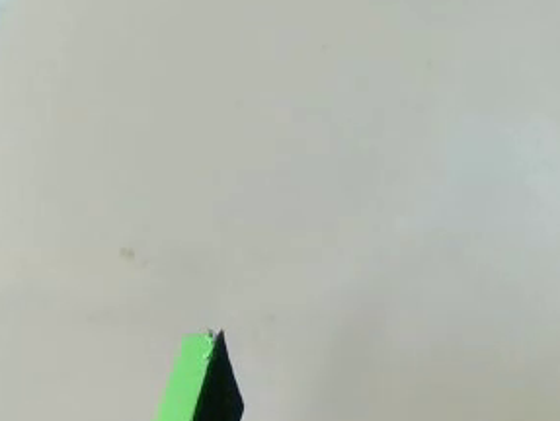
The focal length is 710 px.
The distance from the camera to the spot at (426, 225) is 36 cm.
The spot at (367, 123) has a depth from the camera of 38 cm.
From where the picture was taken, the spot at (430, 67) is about 37 cm away.
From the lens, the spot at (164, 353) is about 40 cm away.
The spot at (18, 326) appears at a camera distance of 43 cm.
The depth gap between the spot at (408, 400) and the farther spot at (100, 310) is 6 cm.
